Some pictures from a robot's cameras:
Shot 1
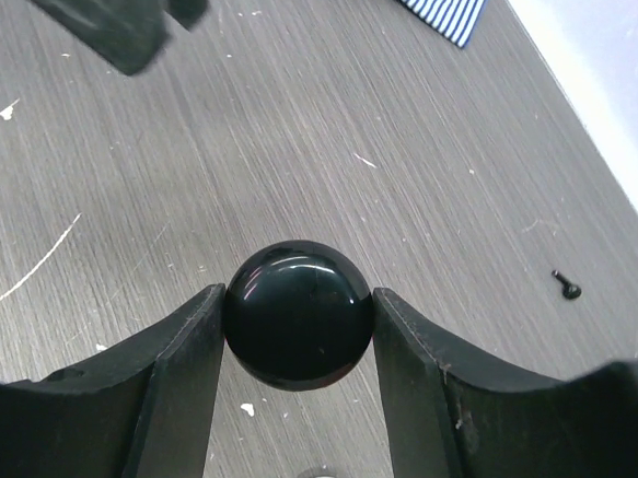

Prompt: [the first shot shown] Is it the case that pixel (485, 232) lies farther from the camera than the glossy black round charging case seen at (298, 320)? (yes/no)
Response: yes

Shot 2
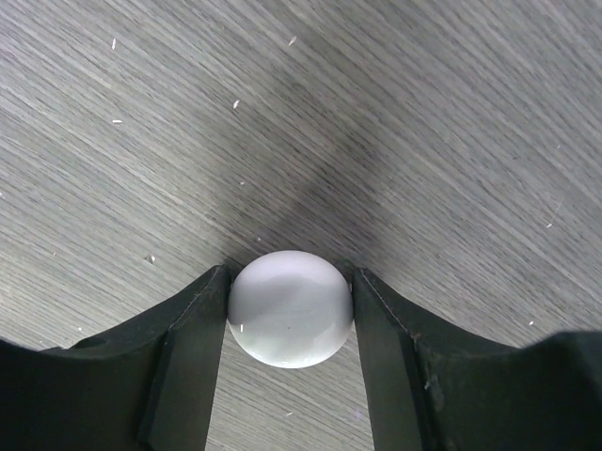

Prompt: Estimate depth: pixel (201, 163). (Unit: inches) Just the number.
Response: 5.2

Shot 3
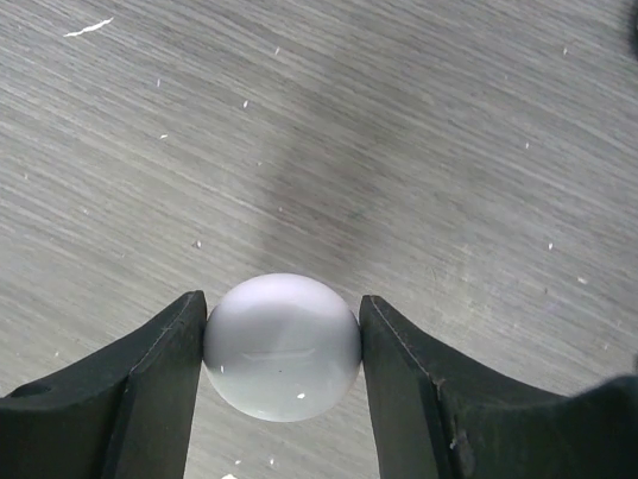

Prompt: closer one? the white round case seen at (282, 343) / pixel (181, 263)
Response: white round case seen at (282, 343)

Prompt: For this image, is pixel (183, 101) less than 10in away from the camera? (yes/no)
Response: yes

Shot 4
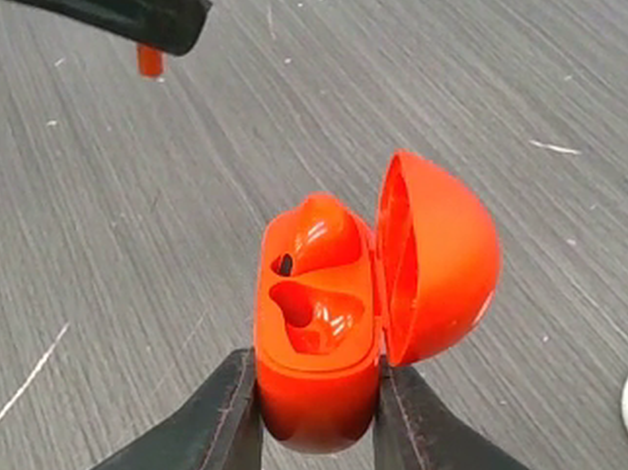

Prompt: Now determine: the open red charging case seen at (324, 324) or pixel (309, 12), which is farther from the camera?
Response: pixel (309, 12)

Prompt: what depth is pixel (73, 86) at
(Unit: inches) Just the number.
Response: 17.6

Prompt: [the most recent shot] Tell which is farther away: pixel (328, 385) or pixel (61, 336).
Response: pixel (61, 336)

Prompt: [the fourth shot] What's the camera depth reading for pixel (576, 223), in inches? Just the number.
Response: 13.6

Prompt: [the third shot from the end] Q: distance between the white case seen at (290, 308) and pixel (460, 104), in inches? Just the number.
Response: 3.6

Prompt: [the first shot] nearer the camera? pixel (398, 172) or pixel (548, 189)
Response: pixel (398, 172)

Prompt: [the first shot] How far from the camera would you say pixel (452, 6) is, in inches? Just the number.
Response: 20.7

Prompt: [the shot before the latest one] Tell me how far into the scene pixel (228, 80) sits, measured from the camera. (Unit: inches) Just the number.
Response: 8.4

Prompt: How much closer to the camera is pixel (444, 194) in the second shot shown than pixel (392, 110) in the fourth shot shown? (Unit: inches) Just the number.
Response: 10.7

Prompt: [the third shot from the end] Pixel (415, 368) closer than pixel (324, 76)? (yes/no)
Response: yes

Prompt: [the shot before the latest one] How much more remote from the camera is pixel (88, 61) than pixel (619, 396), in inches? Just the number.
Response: 7.0

